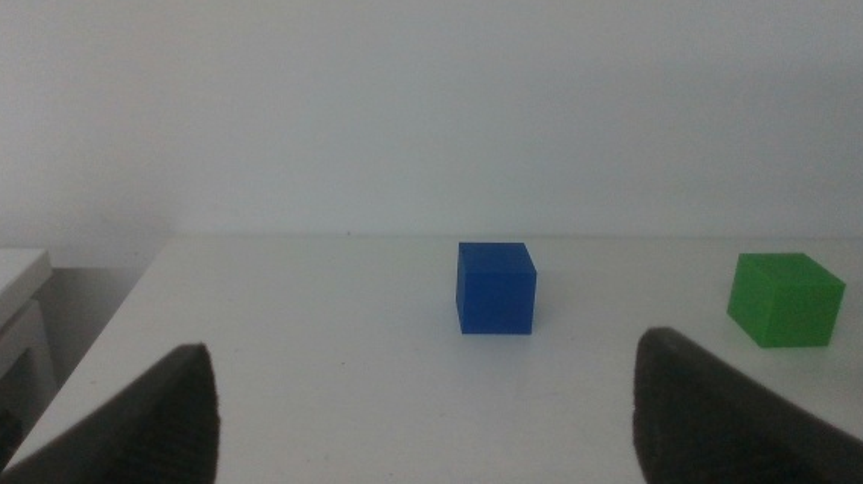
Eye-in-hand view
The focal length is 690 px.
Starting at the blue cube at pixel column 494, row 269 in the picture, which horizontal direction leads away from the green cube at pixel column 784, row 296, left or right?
left
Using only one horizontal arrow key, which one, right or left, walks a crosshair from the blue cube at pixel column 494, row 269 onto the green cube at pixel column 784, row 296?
right
